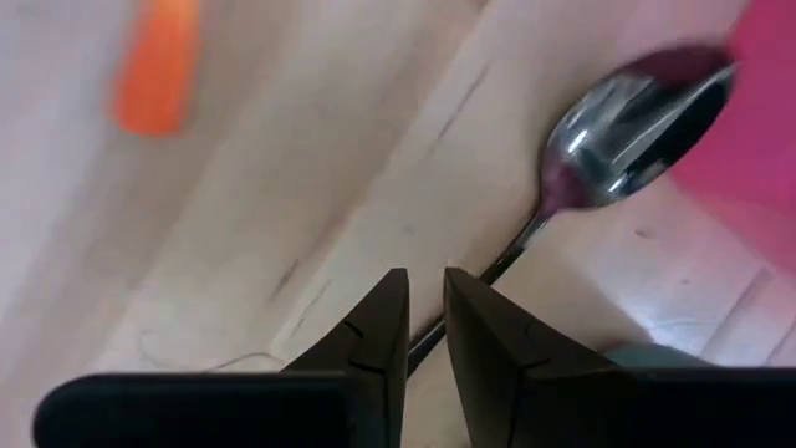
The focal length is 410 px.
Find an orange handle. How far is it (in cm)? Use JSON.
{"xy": [157, 62], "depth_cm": 10.8}
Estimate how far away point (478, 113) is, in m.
0.135
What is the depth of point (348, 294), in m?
0.139
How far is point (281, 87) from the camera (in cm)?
11.9
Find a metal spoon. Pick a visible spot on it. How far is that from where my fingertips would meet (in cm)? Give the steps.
Where the fingertips would meet: pixel (435, 290), depth ≈ 10.9 cm
Metal spoon: pixel (628, 125), depth ≈ 12.6 cm
Forward = object depth - fingertip depth = 12.6 - 10.9 = 1.7 cm
Right of the fingertips ≈ 6.2 cm
Down from the fingertips ≈ -4.9 cm
Distance = sqrt(forward^2 + right^2 + down^2) = sqrt(1.7^2 + 6.2^2 + (-4.9)^2) = 8.1 cm
